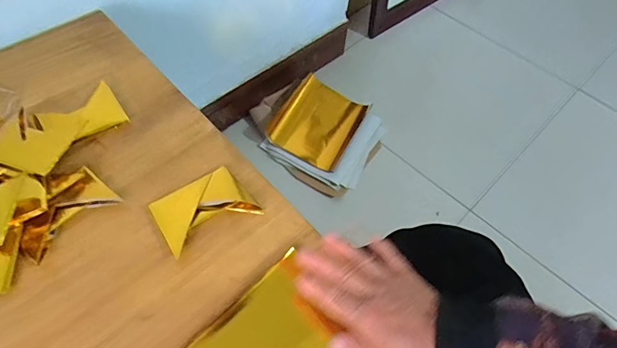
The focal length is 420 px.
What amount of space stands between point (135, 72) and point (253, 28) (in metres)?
0.477

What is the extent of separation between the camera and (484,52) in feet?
4.224

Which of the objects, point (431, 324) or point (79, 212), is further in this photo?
point (79, 212)

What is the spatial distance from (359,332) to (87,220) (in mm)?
306

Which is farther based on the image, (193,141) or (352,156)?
(352,156)

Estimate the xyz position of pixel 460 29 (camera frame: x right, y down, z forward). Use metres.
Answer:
(0.468, -0.446, 1.283)

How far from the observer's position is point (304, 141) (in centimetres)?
105.1

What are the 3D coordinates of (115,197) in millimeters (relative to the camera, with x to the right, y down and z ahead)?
(-212, 26, 458)

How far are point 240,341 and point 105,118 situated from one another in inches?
12.34

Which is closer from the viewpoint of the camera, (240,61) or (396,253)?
(396,253)

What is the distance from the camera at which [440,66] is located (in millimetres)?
1334

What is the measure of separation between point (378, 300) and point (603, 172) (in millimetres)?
1267

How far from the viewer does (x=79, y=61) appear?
1.874 ft

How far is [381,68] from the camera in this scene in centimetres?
136.6

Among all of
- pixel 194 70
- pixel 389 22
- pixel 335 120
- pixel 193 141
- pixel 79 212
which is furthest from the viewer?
pixel 389 22

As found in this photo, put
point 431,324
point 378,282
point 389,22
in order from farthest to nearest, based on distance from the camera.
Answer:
point 389,22 → point 378,282 → point 431,324

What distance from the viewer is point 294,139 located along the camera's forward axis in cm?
104.6

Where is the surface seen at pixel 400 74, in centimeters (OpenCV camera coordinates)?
(30.3, -32.6, 136.9)

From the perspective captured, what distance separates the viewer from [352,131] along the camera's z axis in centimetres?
106.3

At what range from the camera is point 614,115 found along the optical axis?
116.3 cm

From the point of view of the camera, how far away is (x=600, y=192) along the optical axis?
132.7 cm

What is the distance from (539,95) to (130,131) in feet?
3.963

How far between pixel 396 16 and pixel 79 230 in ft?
3.712
